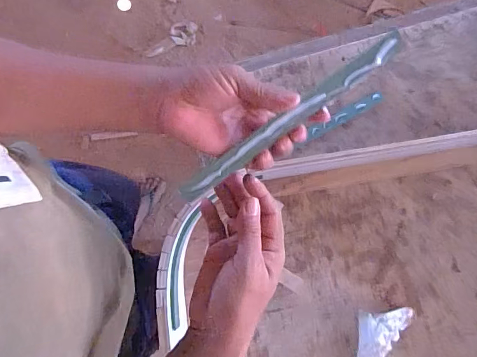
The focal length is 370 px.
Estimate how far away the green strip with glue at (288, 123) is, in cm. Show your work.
Edges: (182, 197), (400, 39)
Actual size: about 25.0 cm
Size in pixels = sqrt((400 - 182)^2 + (197 - 39)^2) = 269 px
Distance = focal length * actual size / size in pixels = 370 * 25.0 / 269 = 34.4 cm
